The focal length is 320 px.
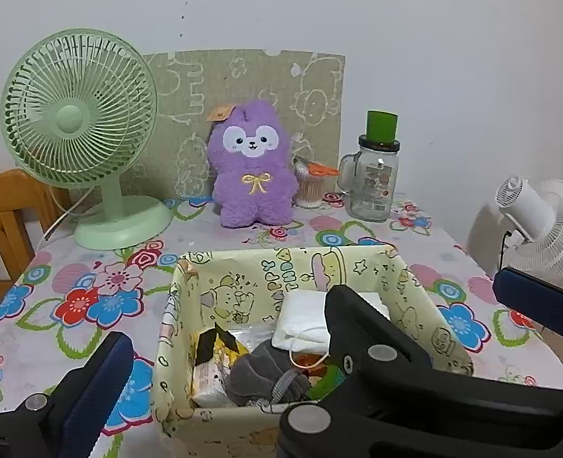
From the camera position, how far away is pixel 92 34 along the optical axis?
28.0 centimetres

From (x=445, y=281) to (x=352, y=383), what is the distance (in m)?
0.405

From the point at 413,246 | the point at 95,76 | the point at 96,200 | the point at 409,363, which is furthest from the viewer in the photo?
the point at 96,200

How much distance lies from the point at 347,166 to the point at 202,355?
423 mm

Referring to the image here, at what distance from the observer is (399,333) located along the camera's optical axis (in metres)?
0.078

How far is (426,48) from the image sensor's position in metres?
0.557

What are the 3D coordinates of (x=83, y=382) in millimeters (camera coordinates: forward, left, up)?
(72, 56, -44)

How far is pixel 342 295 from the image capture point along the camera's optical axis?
0.102 metres

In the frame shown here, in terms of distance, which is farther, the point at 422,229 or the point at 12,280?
the point at 12,280

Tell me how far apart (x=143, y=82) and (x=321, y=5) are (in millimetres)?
371

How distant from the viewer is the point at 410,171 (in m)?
0.686

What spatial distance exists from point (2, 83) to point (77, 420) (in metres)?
0.699

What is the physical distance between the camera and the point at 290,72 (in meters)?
0.549

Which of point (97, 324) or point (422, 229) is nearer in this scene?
point (97, 324)

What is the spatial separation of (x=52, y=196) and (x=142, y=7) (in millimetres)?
395

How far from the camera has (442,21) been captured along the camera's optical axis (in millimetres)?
529

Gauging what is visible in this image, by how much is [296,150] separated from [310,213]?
0.456ft

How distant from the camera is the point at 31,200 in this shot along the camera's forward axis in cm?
50.7

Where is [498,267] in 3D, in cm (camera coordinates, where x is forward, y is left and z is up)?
(67.9, -55.2, -8.7)

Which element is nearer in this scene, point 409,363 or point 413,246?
point 409,363

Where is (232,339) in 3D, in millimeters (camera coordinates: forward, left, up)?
(258, 40, -93)

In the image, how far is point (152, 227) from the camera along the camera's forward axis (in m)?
0.482

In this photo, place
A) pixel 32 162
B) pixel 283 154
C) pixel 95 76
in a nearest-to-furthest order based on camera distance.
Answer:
pixel 95 76 < pixel 32 162 < pixel 283 154
